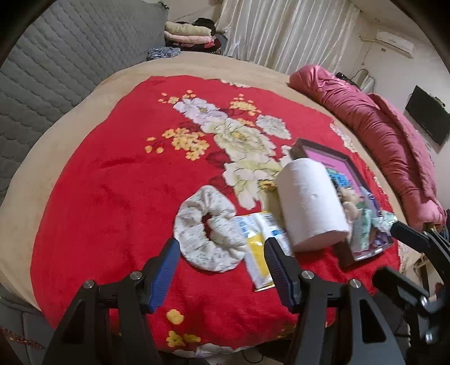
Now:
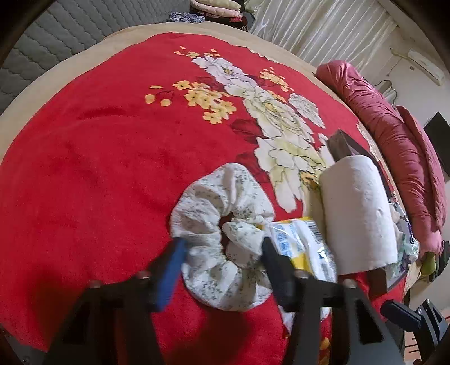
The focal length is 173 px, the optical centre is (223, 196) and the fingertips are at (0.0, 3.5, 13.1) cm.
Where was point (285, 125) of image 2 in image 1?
[249, 147]
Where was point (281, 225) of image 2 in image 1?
[241, 217]
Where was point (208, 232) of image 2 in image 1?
[196, 224]
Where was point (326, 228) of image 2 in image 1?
[282, 216]
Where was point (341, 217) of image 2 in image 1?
[288, 206]
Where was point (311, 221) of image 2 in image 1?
[268, 213]
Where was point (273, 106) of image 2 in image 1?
[240, 133]
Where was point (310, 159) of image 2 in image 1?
[270, 169]
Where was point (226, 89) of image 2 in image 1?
[202, 129]
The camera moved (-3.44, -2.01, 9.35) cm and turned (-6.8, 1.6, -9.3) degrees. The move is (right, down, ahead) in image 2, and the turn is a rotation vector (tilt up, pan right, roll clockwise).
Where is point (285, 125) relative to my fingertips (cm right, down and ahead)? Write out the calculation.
Same point in image 1: (249, 147)
Lens distortion: too large to triangulate
Depth ≈ 25.0 cm
Right of the camera ≈ 10.1 cm
Down from the camera ≈ -11.5 cm
From the fingertips = (right, down, depth) − fingertips = (10.1, -11.5, 25.0) − (0.0, 3.5, 13.1) = (10.1, -15.0, 11.9) cm
Between the fingers? no
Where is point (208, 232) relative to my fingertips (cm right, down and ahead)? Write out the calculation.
Same point in image 1: (196, 224)
Lens distortion: small
Corrected for the turn = (196, 224) rotated by (6.8, -1.6, 9.3) degrees = (189, 198)
Shift in y = 198 − 232 = -34 px
Pixels from centre = 198 − 196 = 2 px
Depth = (focal length × move down − pixels from centre × move ahead) ÷ shift = (173 × (-2.01) − 2 × 9.35) ÷ (-34) = (-347.73 − 18.7) ÷ (-34) = -366.43 ÷ (-34) = 10.8 cm
Right of the camera = (x − centre x) × depth ÷ focal length = (208 − 223) × 10.8 ÷ 173 = -0.9 cm
Down from the camera = (y − centre y) × depth ÷ focal length = (232 − 196) × 10.8 ÷ 173 = 2.2 cm
From the fingertips = (right, down, depth) − fingertips = (-0.9, 2.2, 10.8) − (0.0, 3.5, 13.1) = (-0.9, -1.3, -2.3) cm
Between the fingers? maybe
